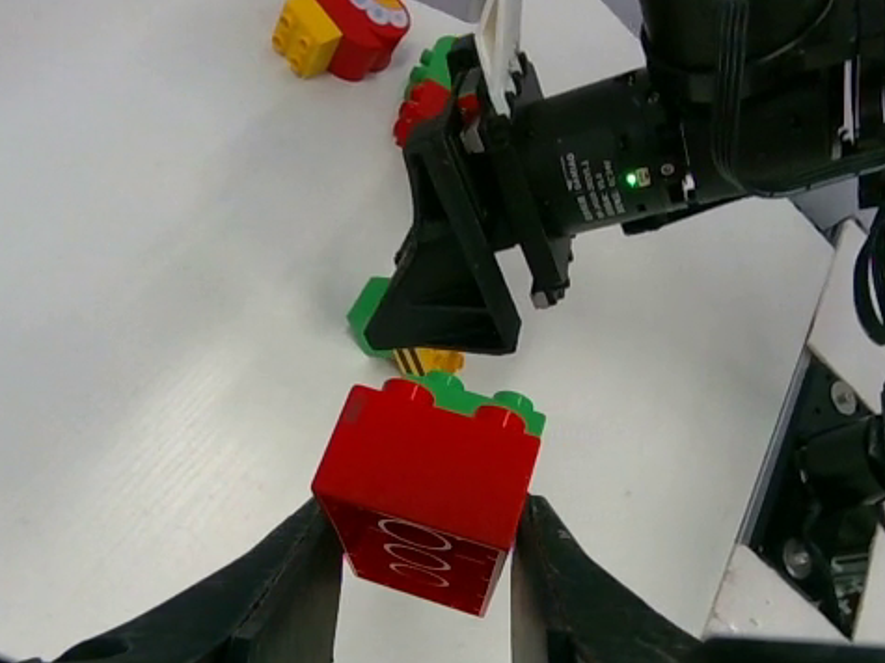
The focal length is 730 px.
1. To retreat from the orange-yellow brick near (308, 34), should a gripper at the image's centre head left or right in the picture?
Right
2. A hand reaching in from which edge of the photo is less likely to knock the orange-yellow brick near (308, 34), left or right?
Right
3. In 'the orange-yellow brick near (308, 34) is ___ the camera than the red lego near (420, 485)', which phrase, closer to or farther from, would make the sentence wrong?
Closer to
